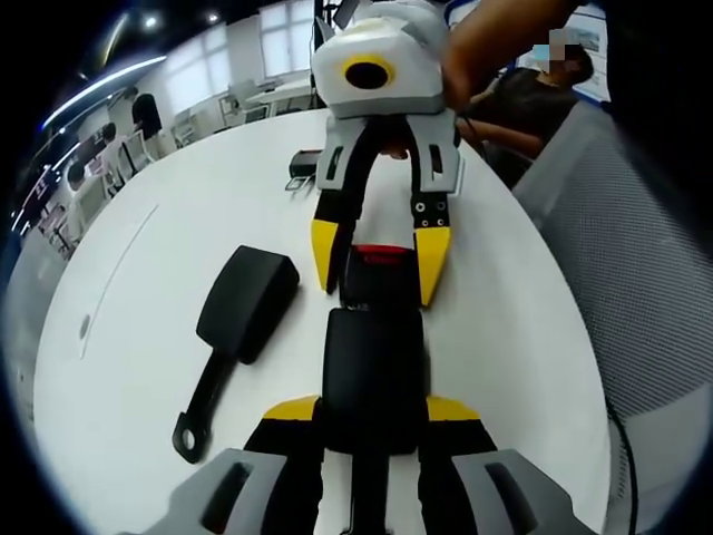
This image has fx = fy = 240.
Could you check which is nearer to the camera, the surface at x=531, y=344 or the surface at x=339, y=486? the surface at x=339, y=486
How far back is the surface at x=409, y=186 relative to the surface at x=365, y=304, as seen by the camera, in centimeters? about 10.4 centimeters
depth from camera for the surface at x=442, y=314
(in centimeters) about 15.1 centimeters
What's the range from the camera to the surface at x=523, y=181, in centimeters? about 24.3 centimeters
How far off is the surface at x=309, y=386 from whoever took this picture, in centimeters? about 12.6 centimeters
